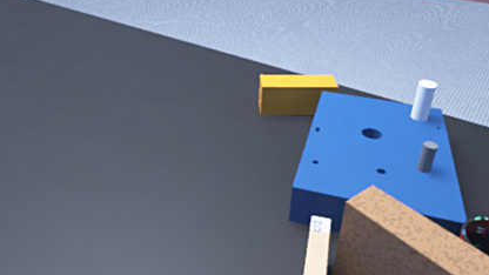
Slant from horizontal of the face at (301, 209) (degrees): 90
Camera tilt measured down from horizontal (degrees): 33
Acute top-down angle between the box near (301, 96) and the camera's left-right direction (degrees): 2
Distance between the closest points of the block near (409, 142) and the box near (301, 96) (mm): 7
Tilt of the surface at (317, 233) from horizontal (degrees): 0
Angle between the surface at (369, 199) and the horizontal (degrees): 0
